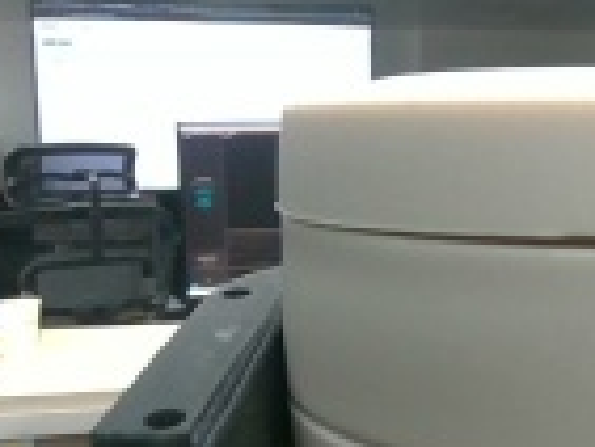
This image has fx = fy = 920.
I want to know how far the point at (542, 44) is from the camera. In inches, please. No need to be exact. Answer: Its depth is about 211 inches.
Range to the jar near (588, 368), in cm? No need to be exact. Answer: Approximately 6 centimeters.
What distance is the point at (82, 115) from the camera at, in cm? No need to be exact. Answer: It's 378 centimeters away.
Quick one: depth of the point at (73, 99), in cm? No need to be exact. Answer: I'd estimate 378 centimeters.
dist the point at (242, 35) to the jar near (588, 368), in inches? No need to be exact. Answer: Best guess: 150 inches.
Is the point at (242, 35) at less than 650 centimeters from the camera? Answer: yes
